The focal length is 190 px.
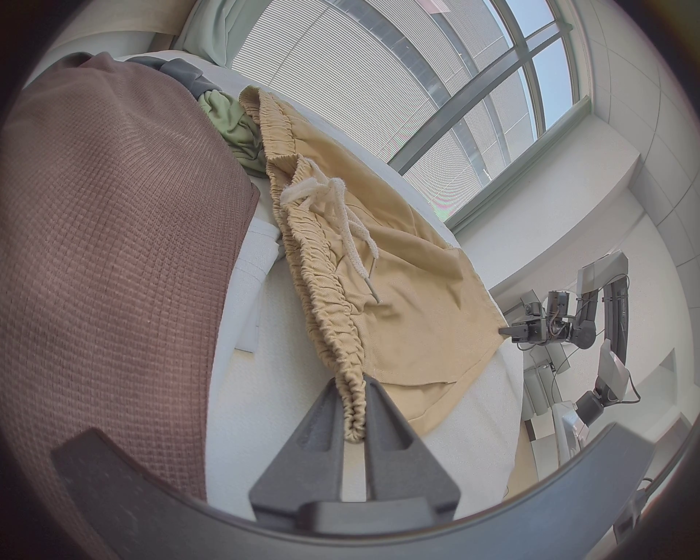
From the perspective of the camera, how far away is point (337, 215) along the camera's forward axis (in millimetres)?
131

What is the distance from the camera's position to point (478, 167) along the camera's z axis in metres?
1.446

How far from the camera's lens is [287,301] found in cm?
10.8

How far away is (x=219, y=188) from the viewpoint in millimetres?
90

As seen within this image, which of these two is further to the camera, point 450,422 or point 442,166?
point 442,166

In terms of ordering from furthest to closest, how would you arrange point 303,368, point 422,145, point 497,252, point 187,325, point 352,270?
point 497,252 → point 422,145 → point 352,270 → point 303,368 → point 187,325

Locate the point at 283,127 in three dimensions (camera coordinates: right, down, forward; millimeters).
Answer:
(-61, -141, 139)

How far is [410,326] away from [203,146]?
8.66 inches

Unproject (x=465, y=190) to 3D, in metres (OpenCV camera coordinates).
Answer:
(1.199, -0.935, 1.658)

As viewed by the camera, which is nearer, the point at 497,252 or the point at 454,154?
the point at 454,154

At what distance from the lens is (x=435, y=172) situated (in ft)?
4.636

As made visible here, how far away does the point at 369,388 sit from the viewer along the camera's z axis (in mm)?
72

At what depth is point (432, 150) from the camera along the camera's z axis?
122.9 cm

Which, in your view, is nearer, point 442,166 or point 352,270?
point 352,270

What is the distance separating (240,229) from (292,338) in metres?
0.068

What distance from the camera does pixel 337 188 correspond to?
12.6cm

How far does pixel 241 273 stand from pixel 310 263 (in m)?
0.036

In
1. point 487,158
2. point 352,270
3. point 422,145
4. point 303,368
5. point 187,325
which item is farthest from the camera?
point 487,158

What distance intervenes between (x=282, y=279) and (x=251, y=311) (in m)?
0.032

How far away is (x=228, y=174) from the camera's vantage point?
4.06 inches

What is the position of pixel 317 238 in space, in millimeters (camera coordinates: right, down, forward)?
(-21, -26, 115)

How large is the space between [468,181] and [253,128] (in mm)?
2095
